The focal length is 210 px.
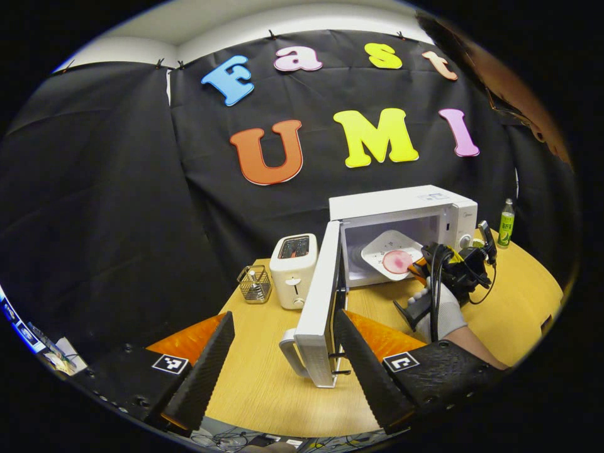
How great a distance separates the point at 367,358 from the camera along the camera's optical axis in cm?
7.7

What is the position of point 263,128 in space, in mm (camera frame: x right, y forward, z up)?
(-151, 732, 465)

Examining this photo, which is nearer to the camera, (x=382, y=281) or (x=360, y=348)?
(x=360, y=348)

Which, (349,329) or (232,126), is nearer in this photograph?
(349,329)

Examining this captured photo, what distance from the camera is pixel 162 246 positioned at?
64.7cm

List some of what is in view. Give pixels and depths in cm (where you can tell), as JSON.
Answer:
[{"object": "green bottle", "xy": [507, 223]}, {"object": "wire basket", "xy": [255, 284]}, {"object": "door", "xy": [321, 308]}, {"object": "toaster", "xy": [294, 268], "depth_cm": 44.0}, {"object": "wooden table", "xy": [265, 378], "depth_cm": 28.1}, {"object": "white microwave", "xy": [404, 207], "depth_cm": 43.3}]

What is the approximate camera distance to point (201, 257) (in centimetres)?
79.0

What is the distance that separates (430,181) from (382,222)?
547mm

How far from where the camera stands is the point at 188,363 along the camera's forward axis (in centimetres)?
6.1

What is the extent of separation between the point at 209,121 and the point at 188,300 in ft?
2.970

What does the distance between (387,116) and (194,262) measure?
1.101 meters

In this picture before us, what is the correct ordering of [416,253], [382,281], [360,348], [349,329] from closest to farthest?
[360,348]
[349,329]
[416,253]
[382,281]

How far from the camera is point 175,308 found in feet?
2.155

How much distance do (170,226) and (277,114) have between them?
684 mm

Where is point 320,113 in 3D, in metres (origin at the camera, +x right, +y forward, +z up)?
(0.084, 0.708, 0.529)

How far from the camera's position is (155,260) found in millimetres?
616

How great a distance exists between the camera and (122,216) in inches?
20.13

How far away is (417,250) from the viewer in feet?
1.376
